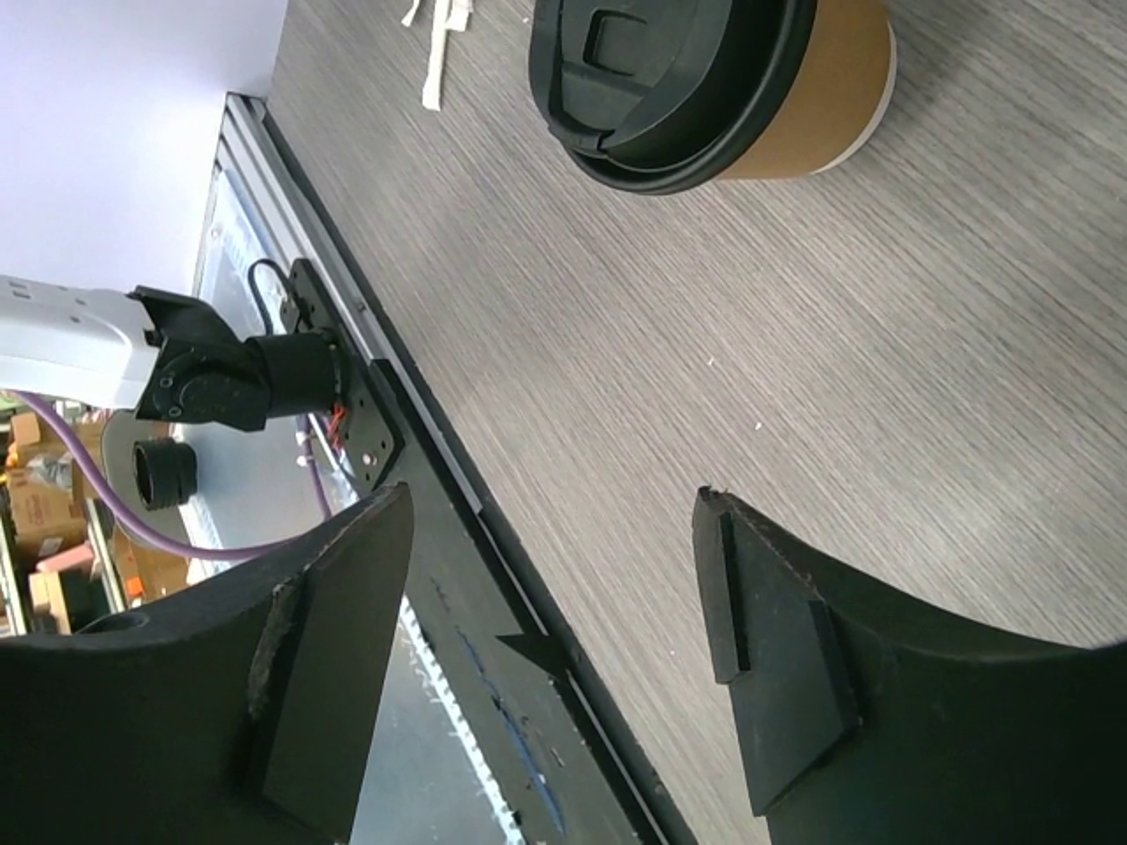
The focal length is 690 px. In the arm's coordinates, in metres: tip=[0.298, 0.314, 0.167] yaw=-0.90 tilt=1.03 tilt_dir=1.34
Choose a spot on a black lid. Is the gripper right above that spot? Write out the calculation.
Black lid: pixel (655, 92)
Going straight down, the gripper lands at: (853, 432)
Offset right in the image ≈ -0.009 m
Offset up in the image ≈ 0.096 m
Image right, in the arm's axes = (cos(yaw), sin(yaw)) = (cos(-0.90), sin(-0.90)) = (0.622, -0.783)
Image up, in the arm's axes = (-sin(yaw), cos(yaw)) = (0.783, 0.622)
Move = offset right · image right + offset up · image up = -0.009 · (0.622, -0.783) + 0.096 · (0.783, 0.622) = (0.070, 0.067) m
Target = tip + move = (0.298, 0.314) + (0.070, 0.067) = (0.368, 0.381) m
Distance to move = √(0.070² + 0.067²) = 0.097 m
Lined up (within 0.02 m)? 0.097 ≥ 0.02, so no
